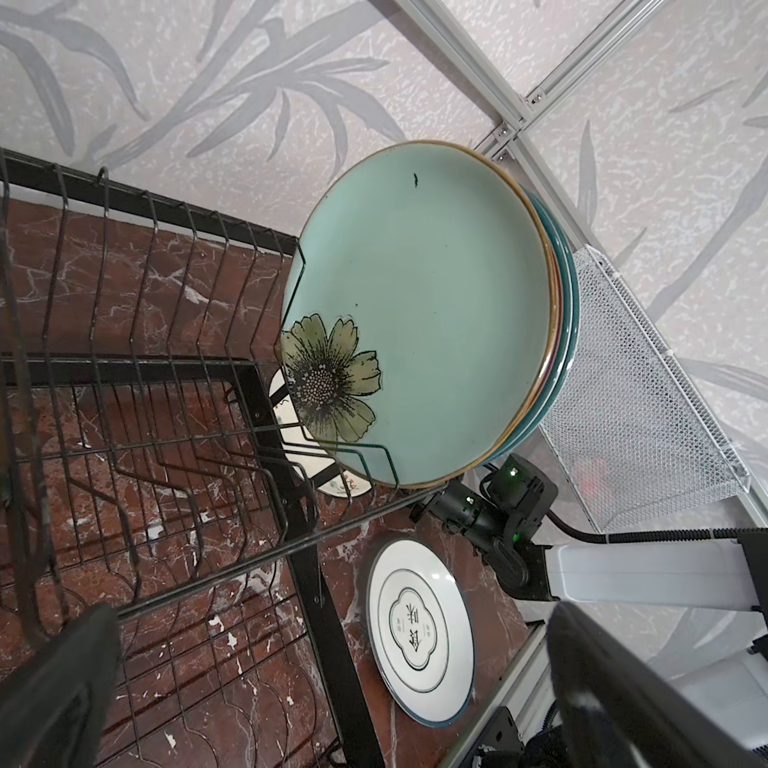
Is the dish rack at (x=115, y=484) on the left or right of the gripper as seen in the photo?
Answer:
left
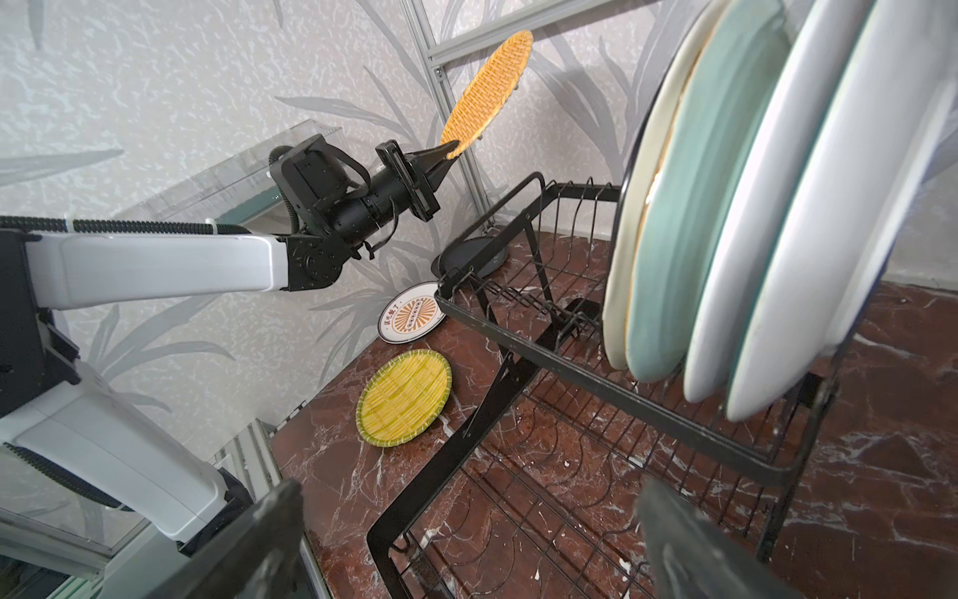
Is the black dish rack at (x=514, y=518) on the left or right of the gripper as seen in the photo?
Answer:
right
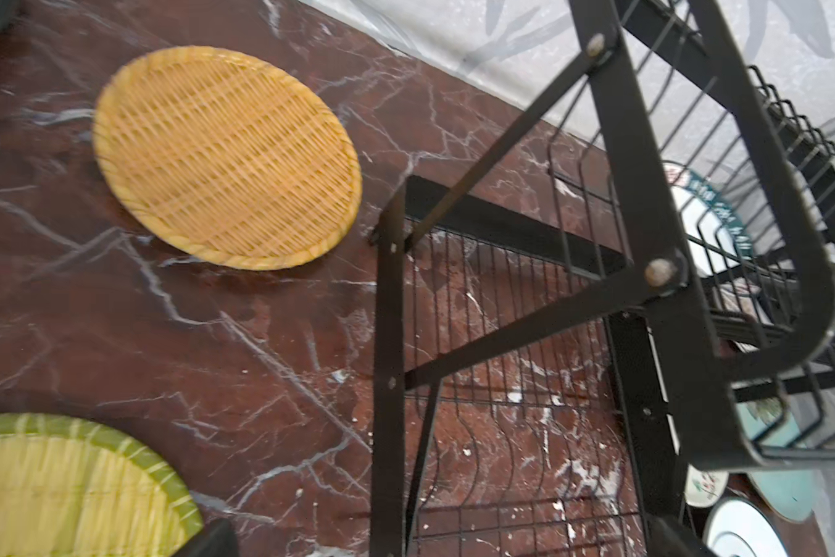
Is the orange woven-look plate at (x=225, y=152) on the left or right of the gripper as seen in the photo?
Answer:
left
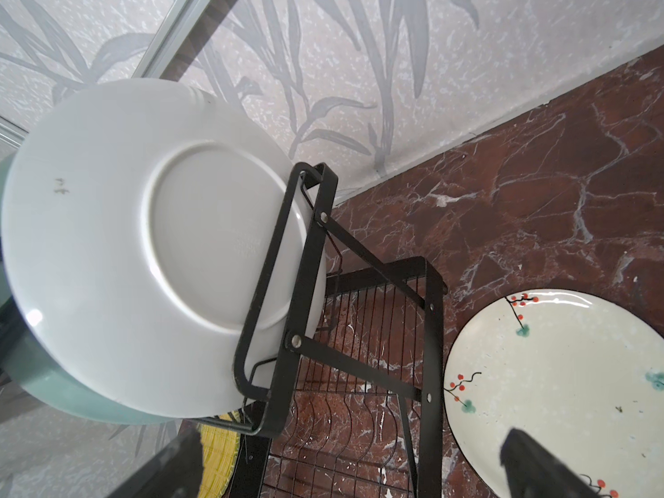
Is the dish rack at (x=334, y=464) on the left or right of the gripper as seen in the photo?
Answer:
left
